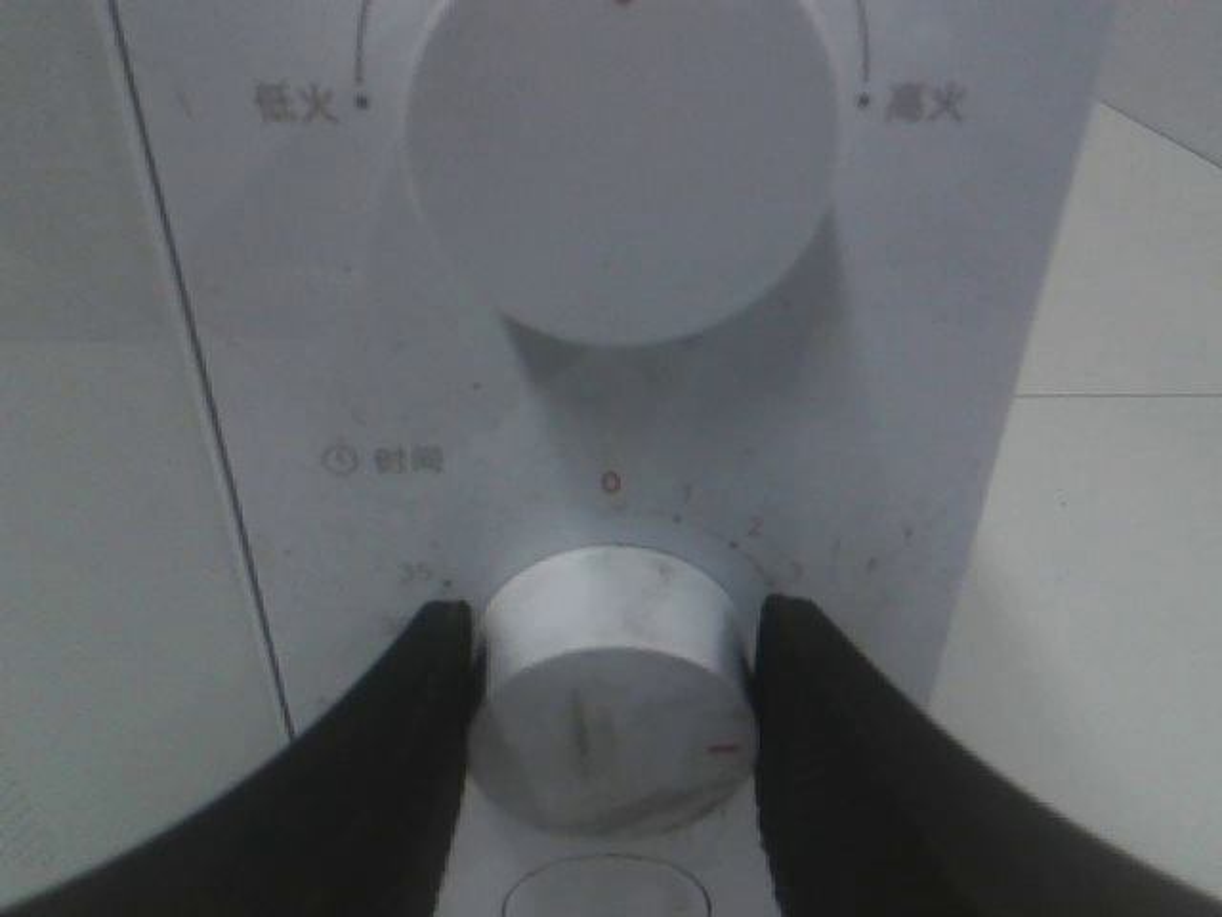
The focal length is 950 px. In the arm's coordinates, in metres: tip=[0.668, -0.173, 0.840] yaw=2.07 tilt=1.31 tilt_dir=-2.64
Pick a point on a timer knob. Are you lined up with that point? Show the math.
Timer knob: pixel (611, 698)
Where the gripper would land if lowered vertically: (611, 670)
Gap right in the image: about 0.000 m
Gap up in the image: about -0.007 m
Image right, in the arm's axes = (cos(yaw), sin(yaw)) = (cos(2.07), sin(2.07)) = (-0.479, 0.878)
Image up, in the arm's axes = (-sin(yaw), cos(yaw)) = (-0.878, -0.479)
Move = gap right * image right + gap up * image up = 0.000 * (-0.479, 0.878) + (-0.007) * (-0.878, -0.479) = (0.006, 0.003) m
Goal = tip + move = (0.668, -0.173) + (0.006, 0.003) = (0.674, -0.170) m
Distance to move = sqrt(0.006^2 + 0.003^2) = 0.007 m
Lined up (within 0.02 m)? 0.007 < 0.02, so yes
